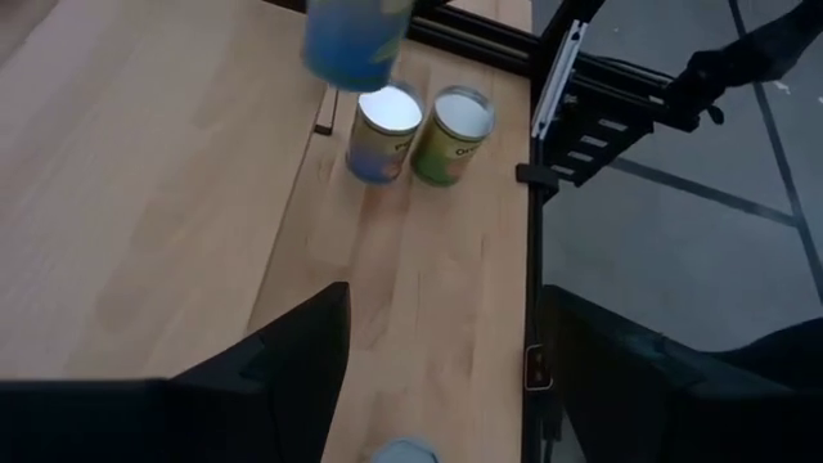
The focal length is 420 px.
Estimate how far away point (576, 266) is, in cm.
142.5
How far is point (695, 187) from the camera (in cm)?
176.7
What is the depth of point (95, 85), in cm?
28.0
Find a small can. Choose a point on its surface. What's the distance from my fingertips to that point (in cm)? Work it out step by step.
Where the fingertips would meet: at (452, 308), depth: about 11.0 cm
Small can: at (461, 120), depth: about 42.5 cm
Ahead = object depth - fingertip depth = 42.5 - 11.0 = 31.5 cm
Right of the fingertips: about 3.8 cm
Down from the fingertips: about -13.7 cm
Straight-line distance = sqrt(ahead^2 + right^2 + down^2) = sqrt(31.5^2 + 3.8^2 + (-13.7)^2) = 34.6 cm
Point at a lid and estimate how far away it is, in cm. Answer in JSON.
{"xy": [390, 107], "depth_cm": 40.6}
